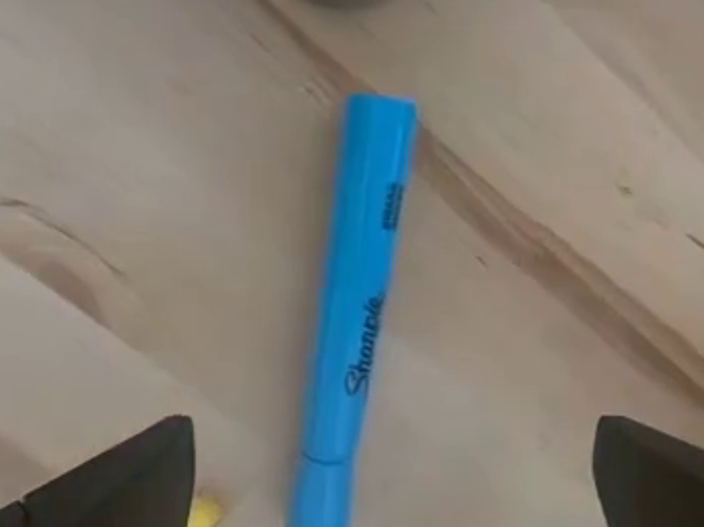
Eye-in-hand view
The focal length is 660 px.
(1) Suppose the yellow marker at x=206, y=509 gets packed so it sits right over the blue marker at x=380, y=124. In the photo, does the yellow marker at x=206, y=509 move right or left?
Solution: Right.
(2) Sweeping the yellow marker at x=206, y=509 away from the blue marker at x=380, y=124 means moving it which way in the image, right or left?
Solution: Left.
